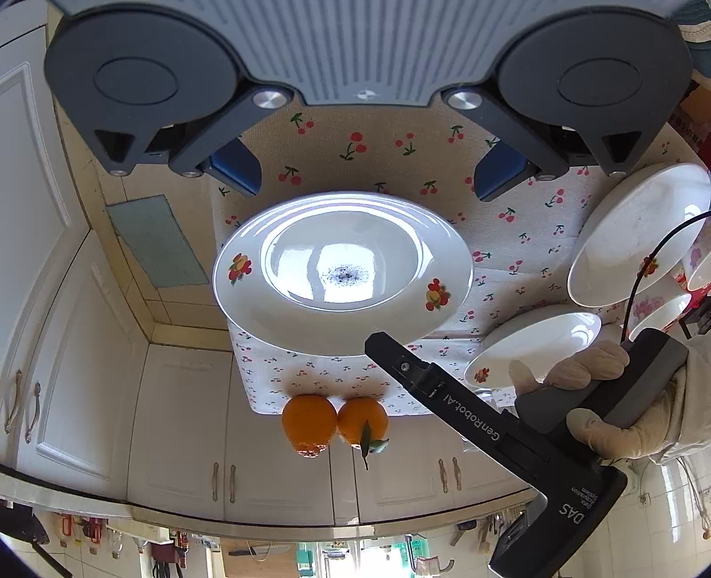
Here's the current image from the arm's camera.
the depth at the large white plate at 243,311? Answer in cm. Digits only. 23.8
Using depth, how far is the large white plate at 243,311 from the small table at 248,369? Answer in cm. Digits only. 17.7
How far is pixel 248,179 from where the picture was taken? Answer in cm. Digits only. 11.0
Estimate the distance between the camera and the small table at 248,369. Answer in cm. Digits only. 38.0
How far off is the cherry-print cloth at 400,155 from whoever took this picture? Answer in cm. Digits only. 18.1
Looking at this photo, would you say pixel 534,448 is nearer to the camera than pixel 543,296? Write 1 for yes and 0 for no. 1
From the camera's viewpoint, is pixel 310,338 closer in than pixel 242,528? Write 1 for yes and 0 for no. 1
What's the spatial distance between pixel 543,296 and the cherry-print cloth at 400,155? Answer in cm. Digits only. 22.9
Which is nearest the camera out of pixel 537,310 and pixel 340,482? pixel 537,310
